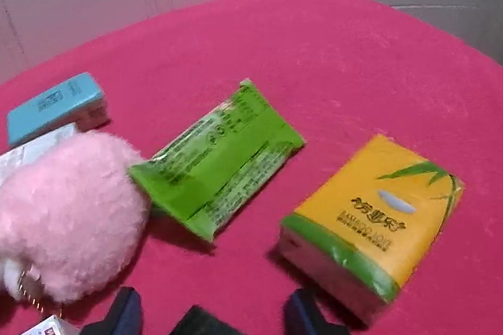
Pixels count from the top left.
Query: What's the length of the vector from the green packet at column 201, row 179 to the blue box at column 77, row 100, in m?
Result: About 0.117 metres.
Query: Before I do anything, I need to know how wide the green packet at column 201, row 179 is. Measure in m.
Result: I'd say 0.044 metres.
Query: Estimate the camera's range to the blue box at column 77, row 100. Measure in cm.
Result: It's about 20.0 centimetres away.
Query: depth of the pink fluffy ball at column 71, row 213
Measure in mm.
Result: About 117 millimetres.
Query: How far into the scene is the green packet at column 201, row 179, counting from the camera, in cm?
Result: The green packet at column 201, row 179 sits about 14.8 centimetres away.
